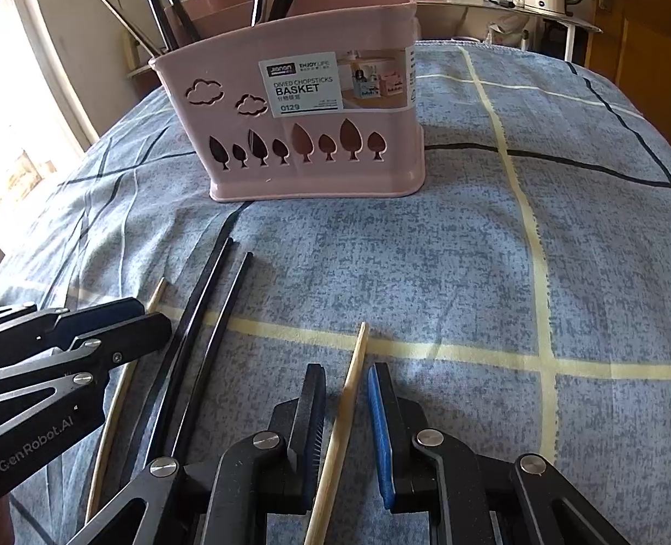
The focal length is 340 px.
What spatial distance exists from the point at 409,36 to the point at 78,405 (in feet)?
0.652

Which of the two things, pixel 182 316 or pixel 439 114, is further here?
pixel 439 114

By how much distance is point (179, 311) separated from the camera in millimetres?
162

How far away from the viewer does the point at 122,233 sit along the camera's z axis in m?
0.216

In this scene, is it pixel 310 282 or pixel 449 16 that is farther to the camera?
pixel 449 16

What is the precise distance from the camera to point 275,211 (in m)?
0.195

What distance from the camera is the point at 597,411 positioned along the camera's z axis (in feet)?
0.309

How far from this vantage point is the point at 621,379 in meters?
0.098

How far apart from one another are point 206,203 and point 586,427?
247 mm

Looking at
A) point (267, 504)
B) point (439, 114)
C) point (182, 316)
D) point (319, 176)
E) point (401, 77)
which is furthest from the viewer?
point (439, 114)

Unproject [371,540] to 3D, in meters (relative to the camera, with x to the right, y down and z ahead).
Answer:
(0.012, 0.090, 0.086)

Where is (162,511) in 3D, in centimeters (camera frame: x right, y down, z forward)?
(-3.6, 4.8, 4.9)

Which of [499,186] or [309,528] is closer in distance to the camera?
[309,528]

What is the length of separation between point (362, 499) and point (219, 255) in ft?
0.466

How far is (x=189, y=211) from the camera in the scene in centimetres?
21.3

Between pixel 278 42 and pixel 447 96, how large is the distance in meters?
0.197

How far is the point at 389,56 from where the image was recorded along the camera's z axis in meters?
0.130

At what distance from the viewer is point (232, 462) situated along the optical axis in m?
0.066

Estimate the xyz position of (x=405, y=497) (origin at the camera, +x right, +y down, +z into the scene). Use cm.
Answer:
(1.5, 5.0, 6.1)

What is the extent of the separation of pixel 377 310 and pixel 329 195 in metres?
0.085

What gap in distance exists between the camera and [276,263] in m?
0.170

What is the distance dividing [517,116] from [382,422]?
0.887 ft

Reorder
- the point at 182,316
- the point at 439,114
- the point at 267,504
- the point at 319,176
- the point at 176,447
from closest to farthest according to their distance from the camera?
the point at 267,504 < the point at 176,447 < the point at 182,316 < the point at 319,176 < the point at 439,114
